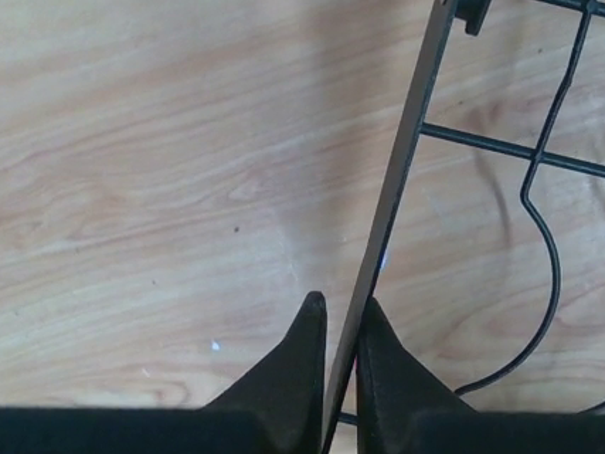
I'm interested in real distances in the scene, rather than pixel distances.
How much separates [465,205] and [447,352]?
0.164 ft

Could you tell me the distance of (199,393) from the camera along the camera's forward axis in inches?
8.43

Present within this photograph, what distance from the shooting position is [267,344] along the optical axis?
204mm

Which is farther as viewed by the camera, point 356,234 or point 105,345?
point 105,345

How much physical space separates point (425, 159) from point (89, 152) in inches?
4.03

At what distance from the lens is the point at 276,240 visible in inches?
7.58

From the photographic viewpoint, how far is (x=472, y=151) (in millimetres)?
176

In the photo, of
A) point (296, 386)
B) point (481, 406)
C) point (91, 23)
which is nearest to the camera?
point (296, 386)

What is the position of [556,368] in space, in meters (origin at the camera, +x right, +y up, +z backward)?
(0.082, -0.046, -0.193)

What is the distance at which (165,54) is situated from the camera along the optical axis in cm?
18.0

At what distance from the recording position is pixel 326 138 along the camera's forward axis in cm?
18.1

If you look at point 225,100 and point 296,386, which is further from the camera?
point 225,100

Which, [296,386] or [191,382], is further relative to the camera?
[191,382]

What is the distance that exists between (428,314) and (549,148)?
63 millimetres

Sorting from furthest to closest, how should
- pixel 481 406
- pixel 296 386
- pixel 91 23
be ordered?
pixel 481 406 > pixel 91 23 > pixel 296 386

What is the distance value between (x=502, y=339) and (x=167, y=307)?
0.109 metres

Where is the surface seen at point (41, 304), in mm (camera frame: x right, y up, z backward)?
(-87, -26, -211)

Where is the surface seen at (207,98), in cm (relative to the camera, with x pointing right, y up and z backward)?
(-2.8, 3.8, -18.2)

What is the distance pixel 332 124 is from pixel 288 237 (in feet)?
0.125

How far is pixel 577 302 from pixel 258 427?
6.69 inches

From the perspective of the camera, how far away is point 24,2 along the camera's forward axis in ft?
0.594

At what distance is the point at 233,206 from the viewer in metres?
0.191

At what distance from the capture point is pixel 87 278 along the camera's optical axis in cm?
20.6
